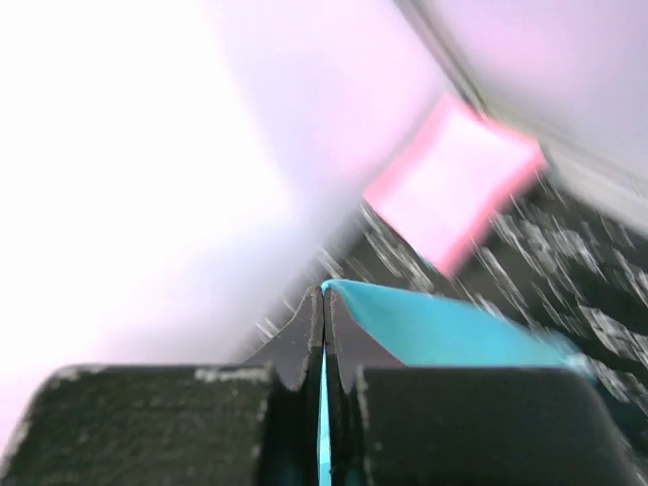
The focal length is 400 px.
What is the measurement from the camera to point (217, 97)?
58.0 cm

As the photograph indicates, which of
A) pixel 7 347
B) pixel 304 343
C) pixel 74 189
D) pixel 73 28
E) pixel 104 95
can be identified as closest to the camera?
pixel 304 343

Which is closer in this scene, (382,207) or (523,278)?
(523,278)

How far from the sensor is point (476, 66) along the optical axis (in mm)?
624

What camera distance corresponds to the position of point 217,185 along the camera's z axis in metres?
0.66

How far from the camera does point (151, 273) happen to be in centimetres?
69.8

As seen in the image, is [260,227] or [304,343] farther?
[260,227]

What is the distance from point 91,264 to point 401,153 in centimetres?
58.3

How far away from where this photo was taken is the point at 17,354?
67.9 cm

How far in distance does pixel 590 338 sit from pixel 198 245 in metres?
0.62

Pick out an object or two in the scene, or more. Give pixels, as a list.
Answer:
- cloth (457, 329)

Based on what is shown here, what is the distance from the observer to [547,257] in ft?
1.96

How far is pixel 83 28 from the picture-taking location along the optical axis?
1.566ft

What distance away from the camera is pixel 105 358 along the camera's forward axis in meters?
0.76

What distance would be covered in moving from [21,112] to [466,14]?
0.58 metres

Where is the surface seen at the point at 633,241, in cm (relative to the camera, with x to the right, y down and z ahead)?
(41.0, -0.8, 52.6)

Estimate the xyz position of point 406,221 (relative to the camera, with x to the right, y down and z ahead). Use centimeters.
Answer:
(15.0, -5.0, 76.1)

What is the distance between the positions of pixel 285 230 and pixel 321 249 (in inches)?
3.98
